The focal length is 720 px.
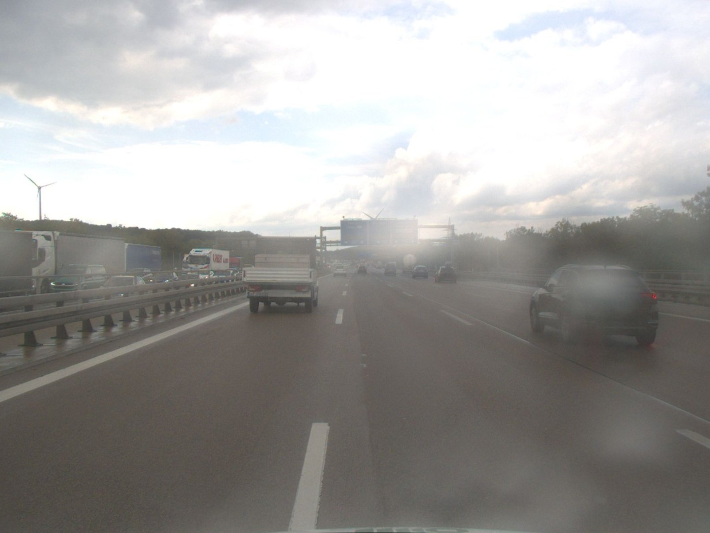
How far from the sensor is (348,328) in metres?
17.0

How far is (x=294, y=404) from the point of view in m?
7.79

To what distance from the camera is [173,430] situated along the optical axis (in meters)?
6.54

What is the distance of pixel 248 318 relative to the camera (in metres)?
19.9

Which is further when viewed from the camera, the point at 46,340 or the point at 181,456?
the point at 46,340

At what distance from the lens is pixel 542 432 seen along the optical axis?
21.7 ft

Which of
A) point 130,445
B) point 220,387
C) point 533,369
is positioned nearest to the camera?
point 130,445

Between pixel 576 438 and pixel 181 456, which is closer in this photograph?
pixel 181 456

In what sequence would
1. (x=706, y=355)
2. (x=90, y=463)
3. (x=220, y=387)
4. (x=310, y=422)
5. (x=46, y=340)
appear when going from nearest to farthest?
(x=90, y=463)
(x=310, y=422)
(x=220, y=387)
(x=706, y=355)
(x=46, y=340)

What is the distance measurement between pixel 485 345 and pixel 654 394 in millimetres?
5107

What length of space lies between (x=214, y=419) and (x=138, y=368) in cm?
371

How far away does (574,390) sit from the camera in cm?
874

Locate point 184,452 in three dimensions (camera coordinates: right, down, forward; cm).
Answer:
(-139, 144, 588)

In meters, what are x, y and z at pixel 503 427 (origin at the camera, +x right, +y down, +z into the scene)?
(1.44, 1.48, 6.89)

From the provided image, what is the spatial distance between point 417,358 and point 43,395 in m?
5.80

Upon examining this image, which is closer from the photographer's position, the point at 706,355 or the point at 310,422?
the point at 310,422

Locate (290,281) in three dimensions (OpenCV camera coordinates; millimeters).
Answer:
(-1783, 399, 19819)

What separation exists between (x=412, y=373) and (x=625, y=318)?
459cm

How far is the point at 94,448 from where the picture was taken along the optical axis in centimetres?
594

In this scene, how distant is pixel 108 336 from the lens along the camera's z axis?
14137mm

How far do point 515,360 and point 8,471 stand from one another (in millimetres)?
8127

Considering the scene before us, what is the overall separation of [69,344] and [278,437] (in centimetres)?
770

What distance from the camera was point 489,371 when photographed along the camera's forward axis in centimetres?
1032
